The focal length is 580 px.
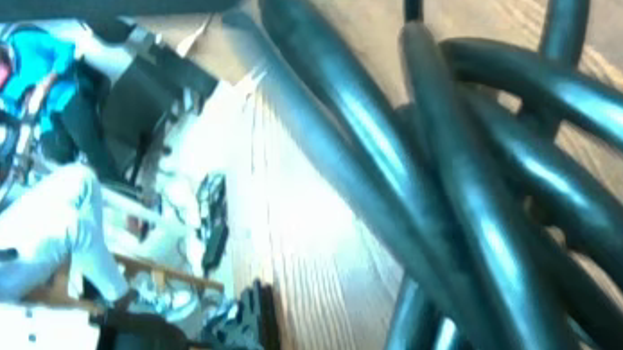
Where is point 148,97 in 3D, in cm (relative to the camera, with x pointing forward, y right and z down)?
(410.6, -106.3, -50.1)

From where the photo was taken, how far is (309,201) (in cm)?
62.6

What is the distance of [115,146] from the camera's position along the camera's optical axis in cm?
388.0

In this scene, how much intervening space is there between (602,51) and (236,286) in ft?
1.435

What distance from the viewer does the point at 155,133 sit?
13.358 feet

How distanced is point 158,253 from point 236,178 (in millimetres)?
2523

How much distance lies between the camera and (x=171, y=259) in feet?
9.887

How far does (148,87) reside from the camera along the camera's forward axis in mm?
4130

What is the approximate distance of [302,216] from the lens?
62.0cm

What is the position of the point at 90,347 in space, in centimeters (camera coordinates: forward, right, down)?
(38.6, -14.0, 11.1)

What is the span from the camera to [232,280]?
672mm

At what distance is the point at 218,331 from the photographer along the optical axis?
57.5cm

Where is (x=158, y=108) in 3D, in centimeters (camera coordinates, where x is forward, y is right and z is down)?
(413.2, -100.2, -43.4)

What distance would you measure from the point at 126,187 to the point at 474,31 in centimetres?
353.8

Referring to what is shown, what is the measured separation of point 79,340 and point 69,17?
32.3cm

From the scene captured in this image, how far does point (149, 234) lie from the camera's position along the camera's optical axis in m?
3.417

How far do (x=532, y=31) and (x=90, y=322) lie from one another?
0.410m
